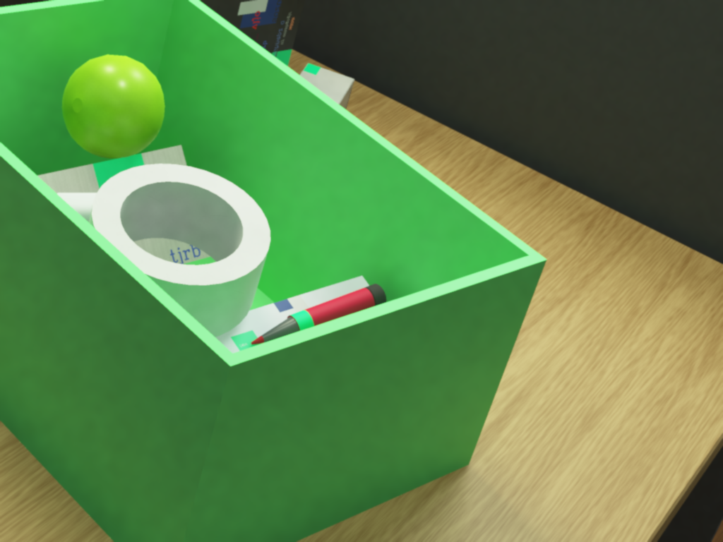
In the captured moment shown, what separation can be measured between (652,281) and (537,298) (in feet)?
0.41

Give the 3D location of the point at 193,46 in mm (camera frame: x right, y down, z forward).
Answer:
(-124, -165, 1226)

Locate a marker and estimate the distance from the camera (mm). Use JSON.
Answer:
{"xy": [326, 312], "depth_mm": 1052}

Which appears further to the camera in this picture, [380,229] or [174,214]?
[380,229]

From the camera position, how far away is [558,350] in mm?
1274

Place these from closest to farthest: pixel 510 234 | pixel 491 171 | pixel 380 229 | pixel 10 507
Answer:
pixel 10 507
pixel 510 234
pixel 380 229
pixel 491 171

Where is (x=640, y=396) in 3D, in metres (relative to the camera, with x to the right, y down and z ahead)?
(0.209, 0.095, 1.250)

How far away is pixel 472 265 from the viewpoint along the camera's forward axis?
3.521 feet

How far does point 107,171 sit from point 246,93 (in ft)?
0.39

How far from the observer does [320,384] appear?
3.069ft

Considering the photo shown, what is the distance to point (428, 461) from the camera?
3.555 feet

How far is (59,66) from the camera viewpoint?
1188mm

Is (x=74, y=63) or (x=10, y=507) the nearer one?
(x=10, y=507)

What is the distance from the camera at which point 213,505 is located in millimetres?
929

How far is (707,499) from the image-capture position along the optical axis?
157.3 cm

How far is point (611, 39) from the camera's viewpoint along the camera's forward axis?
144.8 centimetres

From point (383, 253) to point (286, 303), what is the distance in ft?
0.30

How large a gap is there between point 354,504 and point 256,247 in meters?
0.17
